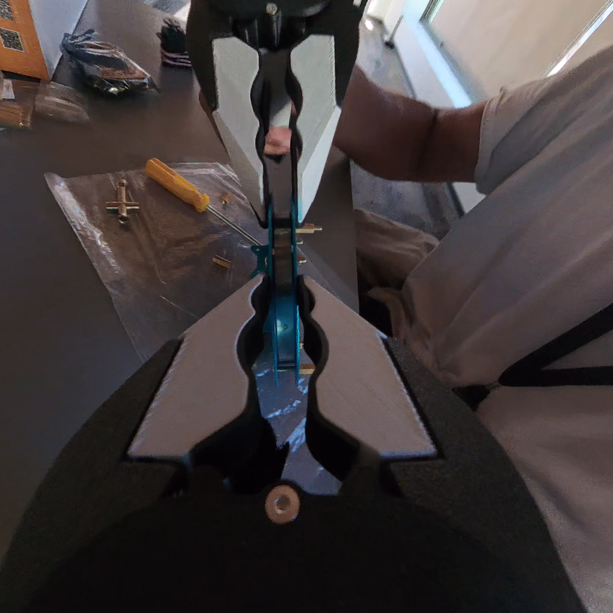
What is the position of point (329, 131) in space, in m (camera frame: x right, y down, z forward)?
(0.011, -0.092, 0.162)

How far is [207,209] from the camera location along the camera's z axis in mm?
288

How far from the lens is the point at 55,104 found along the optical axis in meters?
0.285

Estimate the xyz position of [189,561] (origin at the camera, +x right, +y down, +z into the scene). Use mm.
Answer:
(-17, 37, 44)

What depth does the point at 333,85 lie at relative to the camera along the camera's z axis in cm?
16.2

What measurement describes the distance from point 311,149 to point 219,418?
0.140 meters

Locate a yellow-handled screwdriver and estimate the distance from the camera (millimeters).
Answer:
(177, 185), 276 millimeters

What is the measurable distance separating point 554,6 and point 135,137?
3084 mm

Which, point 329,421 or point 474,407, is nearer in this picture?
point 329,421

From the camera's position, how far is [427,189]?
2.280m

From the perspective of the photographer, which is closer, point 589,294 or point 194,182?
point 589,294

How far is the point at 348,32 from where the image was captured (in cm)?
16.5

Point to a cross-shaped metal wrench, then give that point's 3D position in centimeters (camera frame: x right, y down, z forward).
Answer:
(122, 206), at (-15.6, -8.5, 24.8)

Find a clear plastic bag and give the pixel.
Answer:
[158,248]

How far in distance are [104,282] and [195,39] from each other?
163 mm

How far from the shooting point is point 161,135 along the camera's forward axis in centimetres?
32.8

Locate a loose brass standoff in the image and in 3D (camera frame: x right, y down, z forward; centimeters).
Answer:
(221, 260), at (-7.5, -4.0, 25.9)

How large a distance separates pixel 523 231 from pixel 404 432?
32.4cm

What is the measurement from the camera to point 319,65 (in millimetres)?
162

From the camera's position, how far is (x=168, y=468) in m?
0.059

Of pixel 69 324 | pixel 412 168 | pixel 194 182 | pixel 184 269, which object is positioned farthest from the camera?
pixel 412 168

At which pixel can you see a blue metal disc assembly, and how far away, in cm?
[282,320], 14.4 cm
